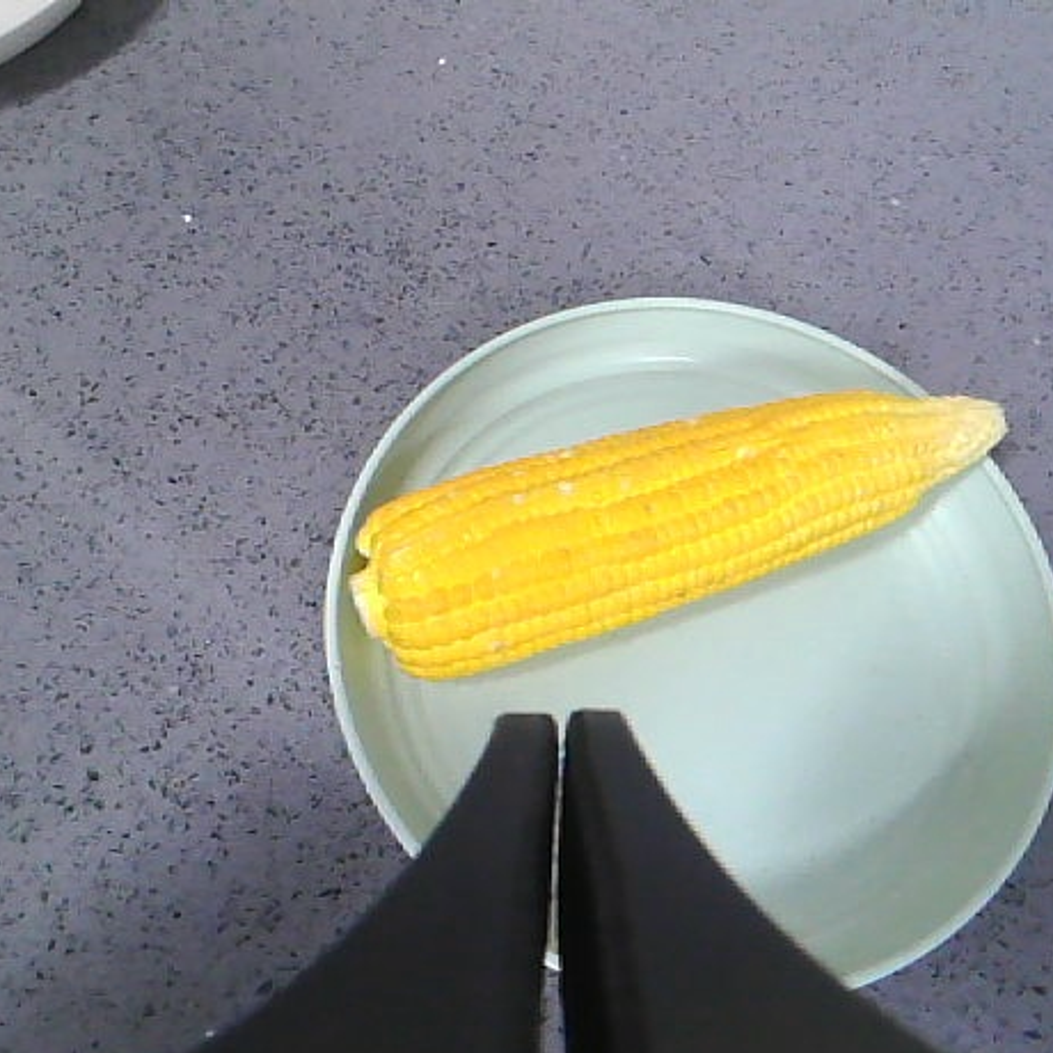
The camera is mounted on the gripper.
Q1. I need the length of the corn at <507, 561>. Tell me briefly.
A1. Looks like 17.9 centimetres.

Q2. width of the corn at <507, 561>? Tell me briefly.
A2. About 4.5 centimetres.

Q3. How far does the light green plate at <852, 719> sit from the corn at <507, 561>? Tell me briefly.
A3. About 10.5 centimetres apart.

